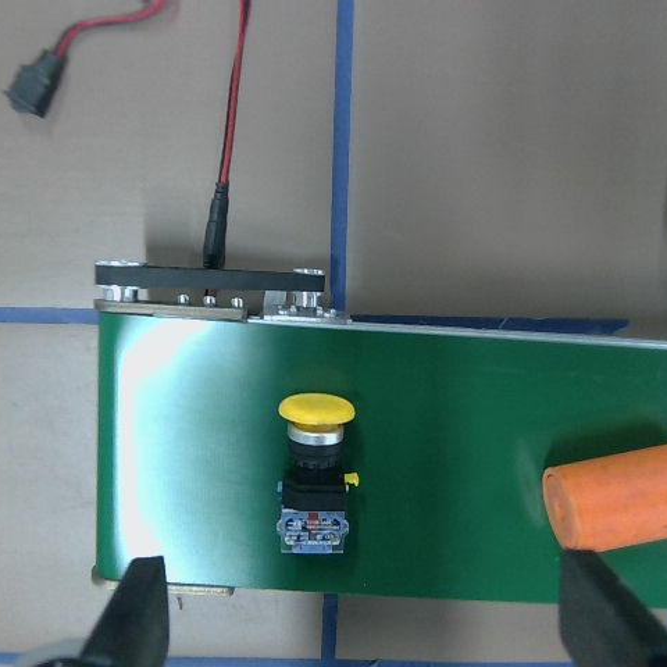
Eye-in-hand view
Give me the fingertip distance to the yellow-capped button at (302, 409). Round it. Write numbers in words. Eighteen centimetres.
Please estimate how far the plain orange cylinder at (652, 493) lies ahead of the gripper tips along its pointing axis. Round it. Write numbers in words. Seventeen centimetres.
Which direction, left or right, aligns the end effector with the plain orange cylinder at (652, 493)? Right.
